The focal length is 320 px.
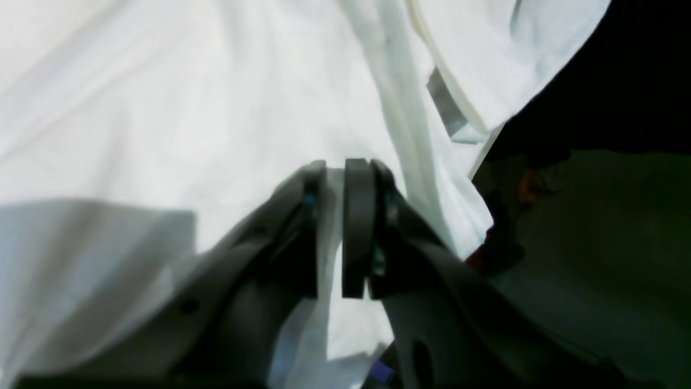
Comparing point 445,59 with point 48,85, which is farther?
point 445,59

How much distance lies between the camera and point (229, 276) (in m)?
0.068

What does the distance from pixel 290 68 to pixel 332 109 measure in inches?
0.78

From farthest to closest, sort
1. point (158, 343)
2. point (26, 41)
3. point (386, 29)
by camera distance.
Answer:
point (386, 29) → point (26, 41) → point (158, 343)

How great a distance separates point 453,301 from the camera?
6.3 cm

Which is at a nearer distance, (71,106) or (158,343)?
(158,343)

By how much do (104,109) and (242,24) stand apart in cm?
4.7

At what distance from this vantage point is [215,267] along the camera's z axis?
0.071 metres

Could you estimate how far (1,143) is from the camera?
0.081 metres

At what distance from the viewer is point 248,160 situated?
0.111 metres

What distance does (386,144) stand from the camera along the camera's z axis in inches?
4.90

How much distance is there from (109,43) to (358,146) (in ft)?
0.269

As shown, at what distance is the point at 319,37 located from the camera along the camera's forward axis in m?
0.111

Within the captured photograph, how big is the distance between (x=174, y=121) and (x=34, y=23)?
4.0cm

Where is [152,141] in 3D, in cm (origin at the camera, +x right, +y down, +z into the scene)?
(-5.8, -1.6, 9.7)

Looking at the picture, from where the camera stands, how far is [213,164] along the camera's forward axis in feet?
0.349

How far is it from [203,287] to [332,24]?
0.306ft

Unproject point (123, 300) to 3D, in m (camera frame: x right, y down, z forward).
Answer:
(-0.068, 0.033, 0.098)

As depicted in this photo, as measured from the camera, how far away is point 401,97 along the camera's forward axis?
12.4 cm

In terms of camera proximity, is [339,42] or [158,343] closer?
[158,343]

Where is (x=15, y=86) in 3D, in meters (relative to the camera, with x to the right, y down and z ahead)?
(-0.084, -0.027, 0.081)

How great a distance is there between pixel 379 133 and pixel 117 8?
89 mm

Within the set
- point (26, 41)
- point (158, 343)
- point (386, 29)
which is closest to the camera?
point (158, 343)
